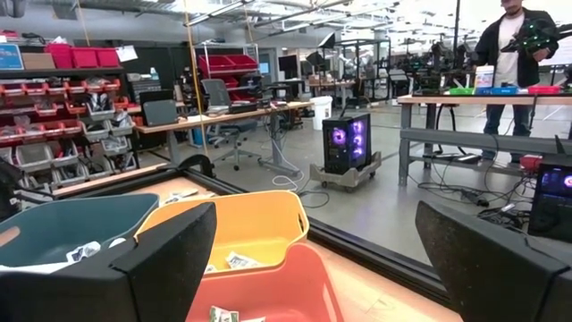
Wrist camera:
Prompt: Is the yellow bin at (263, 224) left or right of the gripper, and by how much (m)? Use signs: + is right.
Response: -0.048

Prompt: How much does the wrist need to advance for the fingertips to be even with the yellow bin (m)?
Response: 0.290

Prompt: How far vertically does the yellow bin sit from the gripper's forward line, in the gripper's own frame (m)? Count up as positive.
Response: -0.193

